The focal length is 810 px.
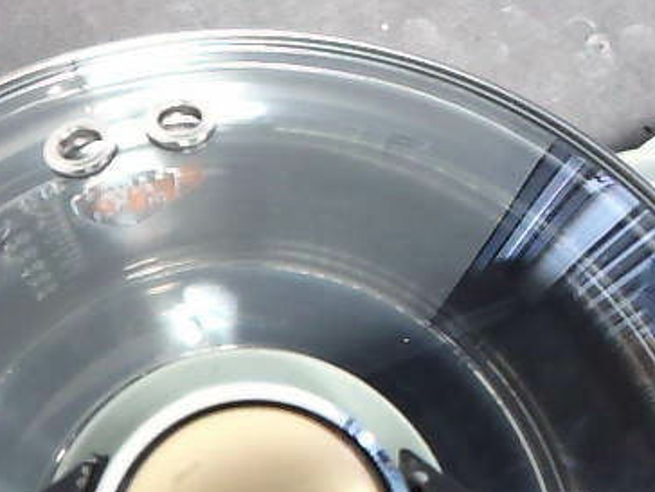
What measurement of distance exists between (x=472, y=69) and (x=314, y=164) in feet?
0.70

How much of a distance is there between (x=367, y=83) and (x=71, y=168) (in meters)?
0.07

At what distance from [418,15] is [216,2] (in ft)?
0.30

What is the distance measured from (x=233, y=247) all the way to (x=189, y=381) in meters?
0.06

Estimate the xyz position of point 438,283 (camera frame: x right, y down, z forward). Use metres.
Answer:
(0.024, 0.008, 0.183)

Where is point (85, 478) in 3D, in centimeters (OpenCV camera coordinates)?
(-3.5, 3.4, 11.5)

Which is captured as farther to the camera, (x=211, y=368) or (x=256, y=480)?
(x=211, y=368)

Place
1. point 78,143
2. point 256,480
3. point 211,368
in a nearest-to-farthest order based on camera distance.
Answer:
point 256,480, point 211,368, point 78,143

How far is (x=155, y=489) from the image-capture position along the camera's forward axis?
4.08 inches

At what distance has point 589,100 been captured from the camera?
37.5 cm

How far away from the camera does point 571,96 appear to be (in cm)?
37.5

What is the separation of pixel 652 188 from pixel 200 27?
244 millimetres

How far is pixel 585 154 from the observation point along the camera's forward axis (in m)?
0.18

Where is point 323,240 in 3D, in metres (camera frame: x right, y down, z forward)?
(-0.001, -0.001, 0.183)

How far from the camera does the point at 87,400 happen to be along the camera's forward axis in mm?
171

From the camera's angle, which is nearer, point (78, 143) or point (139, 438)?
point (139, 438)

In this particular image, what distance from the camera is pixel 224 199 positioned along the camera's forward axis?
17.8 centimetres

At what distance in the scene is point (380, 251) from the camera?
183mm

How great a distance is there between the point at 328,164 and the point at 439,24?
0.22 metres

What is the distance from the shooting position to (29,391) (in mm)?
170

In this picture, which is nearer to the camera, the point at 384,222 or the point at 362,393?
the point at 362,393

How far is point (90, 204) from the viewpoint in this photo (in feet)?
0.56

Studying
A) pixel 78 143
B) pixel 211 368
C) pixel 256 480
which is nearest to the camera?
pixel 256 480
